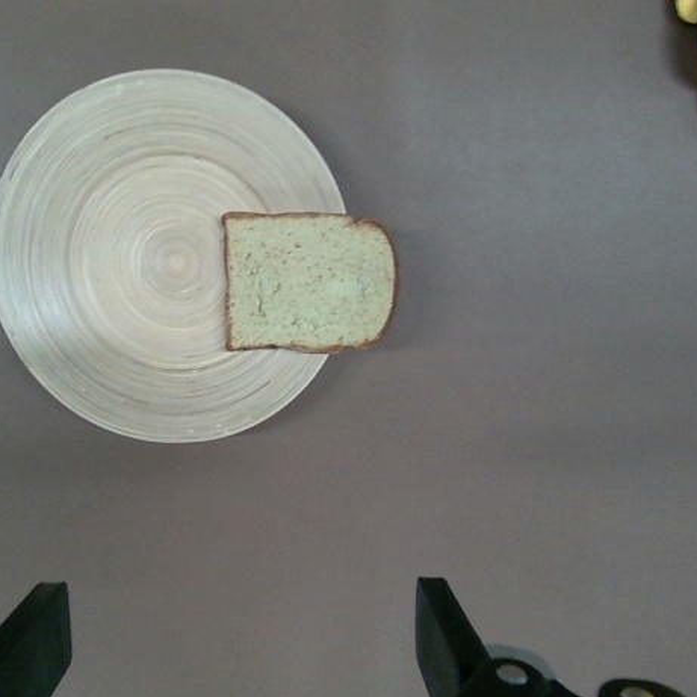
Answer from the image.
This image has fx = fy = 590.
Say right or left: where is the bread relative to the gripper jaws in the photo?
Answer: right
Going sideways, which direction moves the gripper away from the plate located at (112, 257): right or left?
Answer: right
